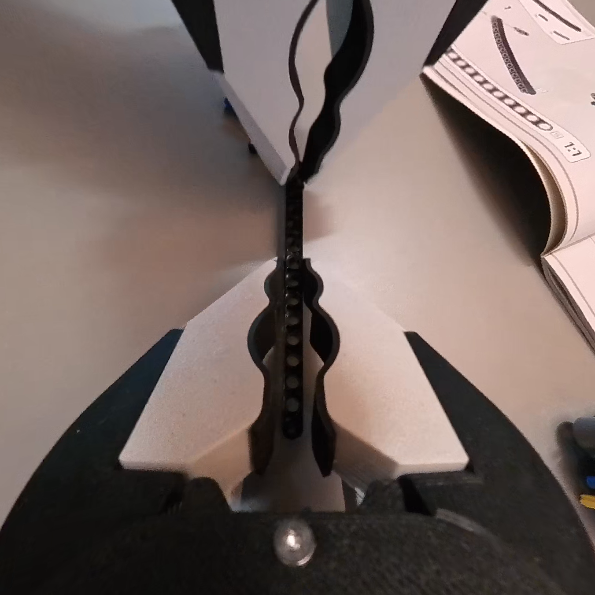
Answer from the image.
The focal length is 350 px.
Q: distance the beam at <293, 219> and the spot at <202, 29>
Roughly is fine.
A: Somewhere around 8 centimeters.
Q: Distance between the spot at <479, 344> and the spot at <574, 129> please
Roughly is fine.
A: My estimate is 11 centimeters.
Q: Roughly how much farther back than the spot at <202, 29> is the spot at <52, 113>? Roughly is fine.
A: 7 centimeters more distance.
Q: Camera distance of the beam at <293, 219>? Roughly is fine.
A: That's 16 centimeters.
